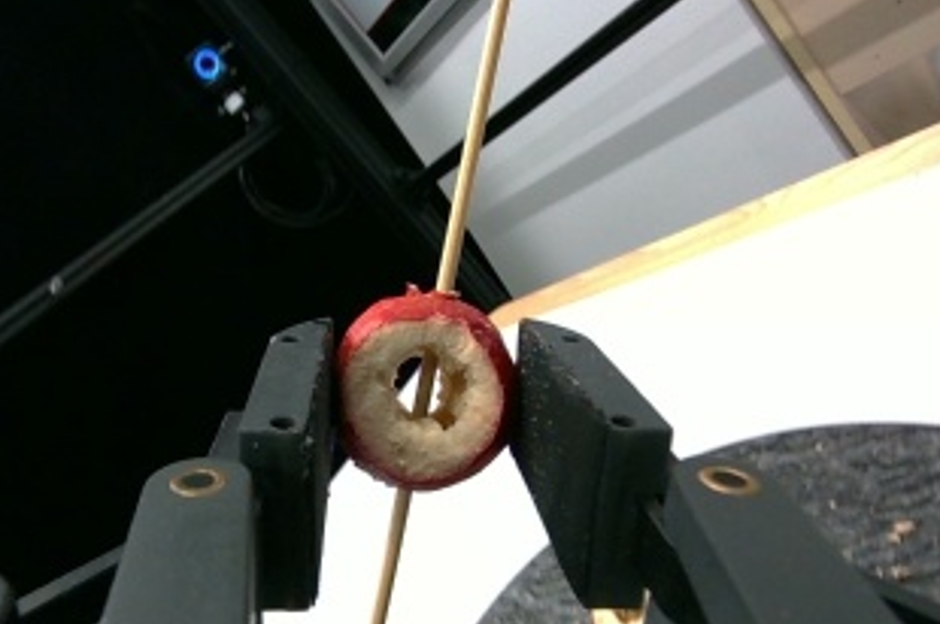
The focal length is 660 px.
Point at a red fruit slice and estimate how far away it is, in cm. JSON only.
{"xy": [426, 452], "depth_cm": 9.7}
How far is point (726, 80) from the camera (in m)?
1.339
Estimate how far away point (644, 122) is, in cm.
148.6
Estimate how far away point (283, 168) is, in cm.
163.0
